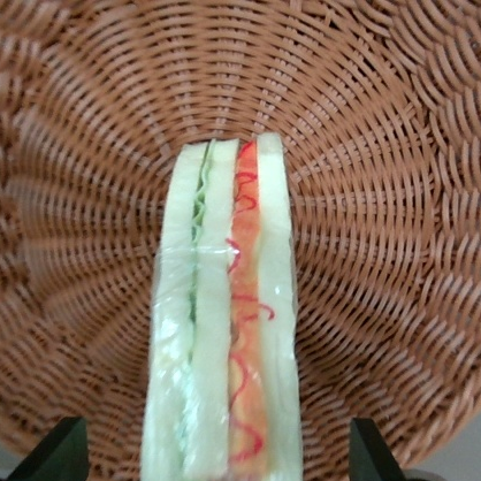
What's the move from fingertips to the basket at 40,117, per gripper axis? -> Left by 9 cm / up by 12 cm / forward by 7 cm
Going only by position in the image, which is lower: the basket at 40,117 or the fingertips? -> The fingertips
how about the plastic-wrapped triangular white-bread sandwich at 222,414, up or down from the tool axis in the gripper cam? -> Up
